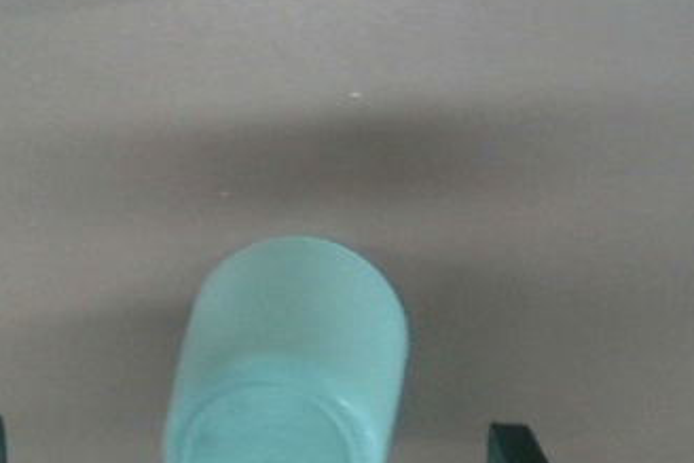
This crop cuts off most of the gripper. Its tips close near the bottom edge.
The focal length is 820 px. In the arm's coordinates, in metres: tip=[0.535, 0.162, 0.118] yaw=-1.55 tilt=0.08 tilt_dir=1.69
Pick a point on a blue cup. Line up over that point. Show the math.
Blue cup: pixel (286, 394)
Where the gripper would land: (273, 372)
Gap right in the image ≈ 0.004 m
Gap up in the image ≈ -0.005 m
Image right, in the arm's axes = (cos(yaw), sin(yaw)) = (cos(-1.55), sin(-1.55)) = (0.021, -1.000)
Image up, in the arm's axes = (-sin(yaw), cos(yaw)) = (1.000, 0.021)
Move = gap right · image right + gap up · image up = 0.004 · (0.021, -1.000) + (-0.005) · (1.000, 0.021) = (-0.005, -0.004) m
New position = tip + move = (0.535, 0.162) + (-0.005, -0.004) = (0.530, 0.158) m
Distance to move = √((-0.005)² + (-0.004)²) = 0.006 m
Lined up before the move (within 0.02 m)? 0.006 < 0.02, so yes
